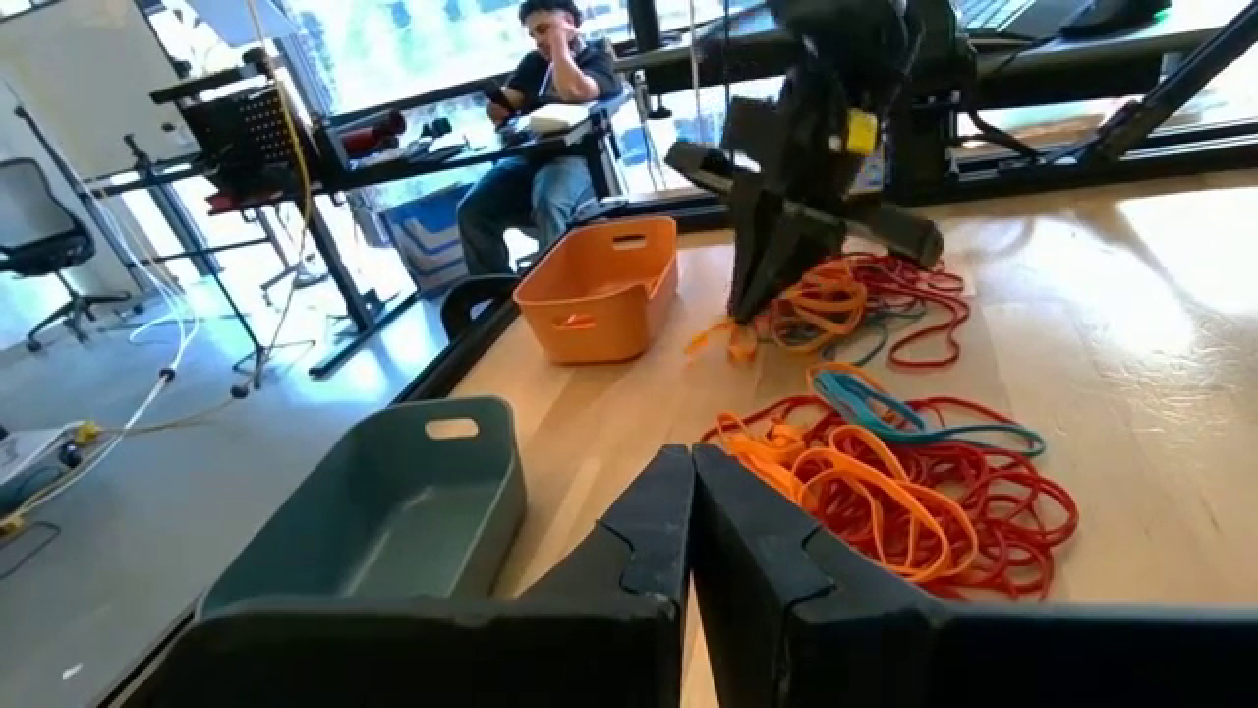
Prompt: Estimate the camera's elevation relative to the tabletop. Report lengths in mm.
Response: 228

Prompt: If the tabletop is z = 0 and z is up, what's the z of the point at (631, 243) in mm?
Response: 40

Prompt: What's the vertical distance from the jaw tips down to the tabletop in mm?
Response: 156

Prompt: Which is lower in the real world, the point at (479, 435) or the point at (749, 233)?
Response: point at (479, 435)

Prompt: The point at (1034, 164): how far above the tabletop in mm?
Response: 23

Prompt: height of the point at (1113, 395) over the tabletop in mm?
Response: 0

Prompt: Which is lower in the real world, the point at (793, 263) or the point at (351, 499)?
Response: point at (351, 499)

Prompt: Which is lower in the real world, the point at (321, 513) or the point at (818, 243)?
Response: point at (321, 513)

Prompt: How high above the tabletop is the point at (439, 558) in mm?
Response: 0

